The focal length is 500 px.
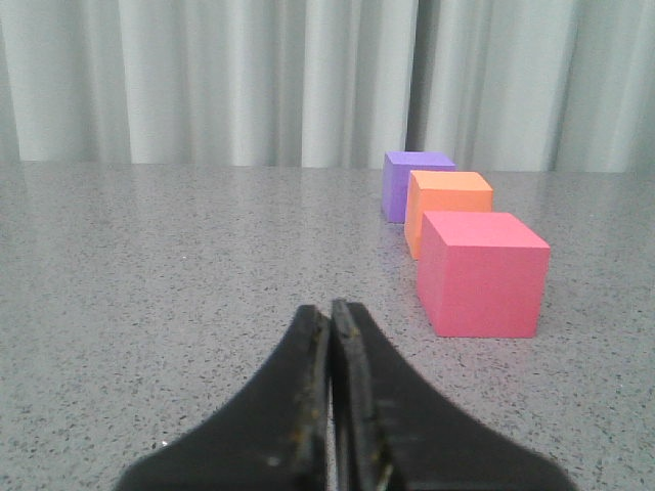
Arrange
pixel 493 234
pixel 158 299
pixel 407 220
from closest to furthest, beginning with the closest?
pixel 493 234
pixel 158 299
pixel 407 220

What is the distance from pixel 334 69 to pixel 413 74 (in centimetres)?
11.5

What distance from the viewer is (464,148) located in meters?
0.743

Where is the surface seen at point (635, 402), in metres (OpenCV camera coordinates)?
(0.155, 0.091, 0.255)

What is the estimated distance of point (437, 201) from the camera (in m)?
0.395

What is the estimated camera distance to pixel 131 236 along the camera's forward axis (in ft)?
1.436

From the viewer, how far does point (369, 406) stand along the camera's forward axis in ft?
0.247

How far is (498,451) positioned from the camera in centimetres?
6.2

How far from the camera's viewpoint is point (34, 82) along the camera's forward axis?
0.649 meters

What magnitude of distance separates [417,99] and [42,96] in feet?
1.647

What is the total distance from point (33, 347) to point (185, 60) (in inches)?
19.76

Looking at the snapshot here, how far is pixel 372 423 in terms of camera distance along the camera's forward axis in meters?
0.073

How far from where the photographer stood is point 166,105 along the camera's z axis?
2.266 ft

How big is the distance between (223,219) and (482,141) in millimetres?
436

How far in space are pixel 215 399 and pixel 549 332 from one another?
204 millimetres

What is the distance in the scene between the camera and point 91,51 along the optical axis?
67.5cm

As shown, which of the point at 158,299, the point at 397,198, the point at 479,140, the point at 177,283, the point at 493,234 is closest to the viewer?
the point at 493,234

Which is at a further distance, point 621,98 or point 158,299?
point 621,98

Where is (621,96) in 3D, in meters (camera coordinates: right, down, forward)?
(0.411, -0.177, 0.710)

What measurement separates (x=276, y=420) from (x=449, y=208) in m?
0.345

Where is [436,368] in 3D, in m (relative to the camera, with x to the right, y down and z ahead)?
(0.059, 0.080, 0.275)

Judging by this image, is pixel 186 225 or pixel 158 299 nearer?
pixel 158 299
